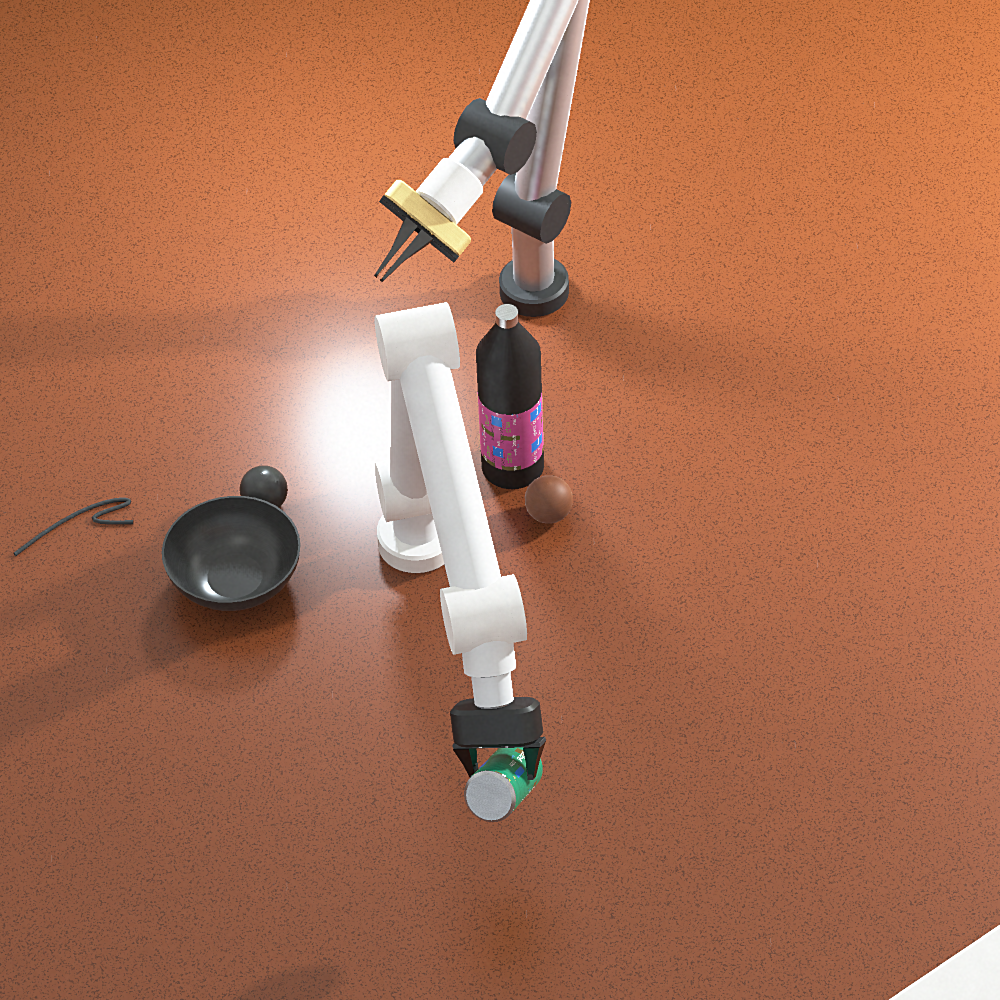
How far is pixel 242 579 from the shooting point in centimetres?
459.6

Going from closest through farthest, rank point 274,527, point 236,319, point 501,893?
point 501,893 < point 274,527 < point 236,319

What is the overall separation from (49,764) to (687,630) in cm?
86.7

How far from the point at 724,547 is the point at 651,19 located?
1.09 meters

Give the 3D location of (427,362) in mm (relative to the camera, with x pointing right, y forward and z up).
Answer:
(-89, 4123, 168)

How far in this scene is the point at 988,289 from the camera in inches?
193.59

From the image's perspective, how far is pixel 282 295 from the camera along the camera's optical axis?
495.1 cm

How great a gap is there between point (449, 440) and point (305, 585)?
560 millimetres

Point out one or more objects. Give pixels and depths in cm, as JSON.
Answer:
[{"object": "can", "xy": [500, 785], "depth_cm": 408.0}, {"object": "ball", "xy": [548, 499], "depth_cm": 460.2}]

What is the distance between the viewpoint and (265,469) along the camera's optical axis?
4.64m

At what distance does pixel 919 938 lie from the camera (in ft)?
13.76

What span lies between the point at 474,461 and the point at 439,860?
677 mm

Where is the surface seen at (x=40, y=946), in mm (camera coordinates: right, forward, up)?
(-577, 4224, -561)

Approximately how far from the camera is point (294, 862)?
4.29 m

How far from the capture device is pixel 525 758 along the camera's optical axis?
162.05 inches

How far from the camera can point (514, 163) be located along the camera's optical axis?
4.55 m

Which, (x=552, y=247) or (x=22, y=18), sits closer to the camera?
(x=552, y=247)

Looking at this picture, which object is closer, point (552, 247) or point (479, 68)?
point (552, 247)
